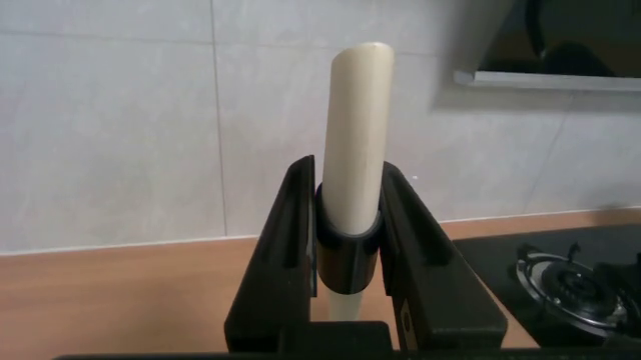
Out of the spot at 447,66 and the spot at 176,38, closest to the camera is the spot at 176,38.
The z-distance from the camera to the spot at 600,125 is 897 mm.
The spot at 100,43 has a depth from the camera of 532 mm.
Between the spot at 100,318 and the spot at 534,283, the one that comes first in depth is the spot at 100,318.
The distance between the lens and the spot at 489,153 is 861 mm.
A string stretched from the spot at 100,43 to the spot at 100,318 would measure 440 mm.
